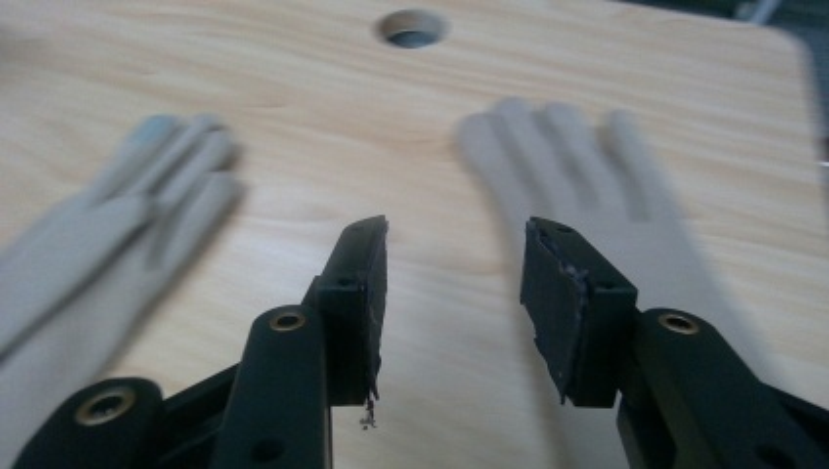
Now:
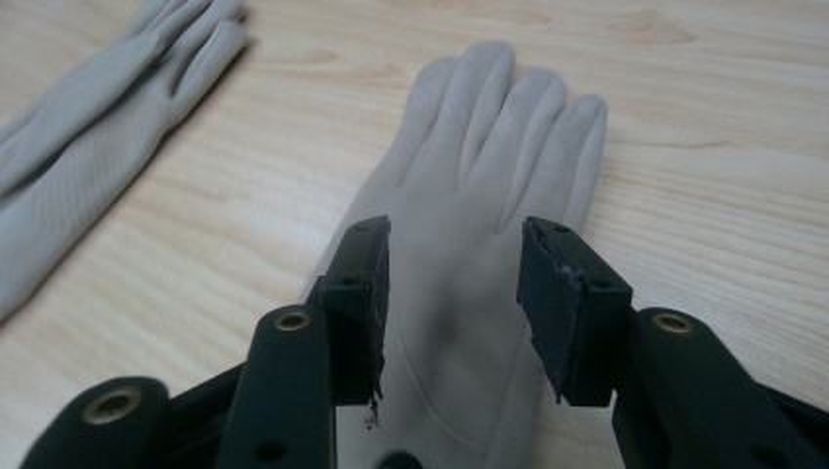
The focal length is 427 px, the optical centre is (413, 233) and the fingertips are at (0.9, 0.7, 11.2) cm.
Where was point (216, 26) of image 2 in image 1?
[200, 181]
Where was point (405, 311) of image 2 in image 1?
out of view
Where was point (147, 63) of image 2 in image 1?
[124, 236]
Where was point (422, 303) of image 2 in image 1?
out of view
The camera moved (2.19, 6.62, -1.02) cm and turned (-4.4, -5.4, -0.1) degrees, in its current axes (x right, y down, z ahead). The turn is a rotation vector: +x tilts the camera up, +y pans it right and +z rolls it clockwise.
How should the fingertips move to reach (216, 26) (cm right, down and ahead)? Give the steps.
Same point in image 1: (200, 181)
Lens distortion: small
Without the rotation = (200, 181) rotated by (4.4, 5.4, 0.1) degrees = (246, 150)
Disparity in y = 150 - 26 = 124 px
Pixels from centre = 150 - 233 = -83 px
Depth = (focal length × move down - pixels from centre × move ahead) / disparity = (427 × 6.62 - (-83) × (-1.02)) / 124 = (2826.74 - 84.66) / 124 = 2742.08 / 124 = 22.1 cm
Right of the camera ≈ -10.4 cm
Down from the camera ≈ -10.9 cm
Offset = (right, down, depth) - fingertips = (-10.4, -10.9, 22.1) - (0.9, 0.7, 11.2) = (-11.3, -11.6, 10.9) cm
Between the fingers? no
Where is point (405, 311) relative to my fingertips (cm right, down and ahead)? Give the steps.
Same point in image 1: out of view, so can't triangulate
Estimated depth ≈ 12.4 cm
Right of the camera = (x - centre x) × depth / focal length = (405 - 413) × 12.4 / 427 = -0.2 cm
Down from the camera = (y - centre y) × depth / focal length = (311 - 233) × 12.4 / 427 = 2.3 cm
Offset = (right, down, depth) - fingertips = (-0.2, 2.3, 12.4) - (0.9, 0.7, 11.2) = (-1.1, 1.6, 1.2) cm
Between the fingers? no
